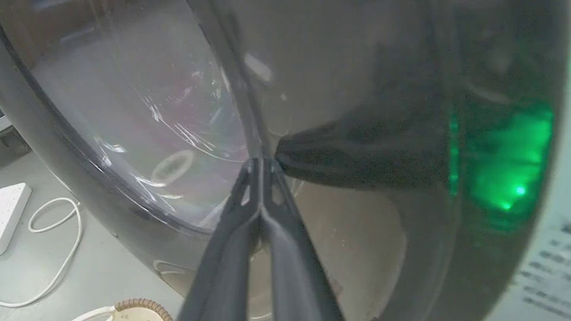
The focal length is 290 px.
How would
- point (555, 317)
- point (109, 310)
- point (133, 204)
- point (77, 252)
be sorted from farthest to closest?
1. point (77, 252)
2. point (109, 310)
3. point (133, 204)
4. point (555, 317)

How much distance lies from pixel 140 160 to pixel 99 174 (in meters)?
0.047

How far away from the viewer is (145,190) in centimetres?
31.7

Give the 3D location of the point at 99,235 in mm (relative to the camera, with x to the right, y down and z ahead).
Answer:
(-462, 187, 682)

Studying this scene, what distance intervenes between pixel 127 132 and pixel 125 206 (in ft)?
0.286

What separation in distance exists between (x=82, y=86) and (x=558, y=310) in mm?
410

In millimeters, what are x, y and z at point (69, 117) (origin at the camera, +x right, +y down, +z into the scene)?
(-244, -49, 302)

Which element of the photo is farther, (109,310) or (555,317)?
(109,310)

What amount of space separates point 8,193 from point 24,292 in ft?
1.218

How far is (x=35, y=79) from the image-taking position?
276 millimetres

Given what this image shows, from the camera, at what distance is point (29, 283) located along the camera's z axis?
59.5 cm

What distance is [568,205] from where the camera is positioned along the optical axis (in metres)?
0.088

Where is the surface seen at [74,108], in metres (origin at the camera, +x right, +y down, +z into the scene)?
(-0.240, -0.059, 0.304)

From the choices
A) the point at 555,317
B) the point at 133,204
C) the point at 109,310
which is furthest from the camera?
the point at 109,310

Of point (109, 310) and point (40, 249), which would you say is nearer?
point (109, 310)

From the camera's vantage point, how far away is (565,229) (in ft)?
0.304

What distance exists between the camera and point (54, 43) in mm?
277

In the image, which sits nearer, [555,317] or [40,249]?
[555,317]

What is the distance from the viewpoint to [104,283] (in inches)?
23.29

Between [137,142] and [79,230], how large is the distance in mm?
541

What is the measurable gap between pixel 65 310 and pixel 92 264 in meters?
0.102

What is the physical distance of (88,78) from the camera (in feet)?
1.009

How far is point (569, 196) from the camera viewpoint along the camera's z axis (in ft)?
0.283
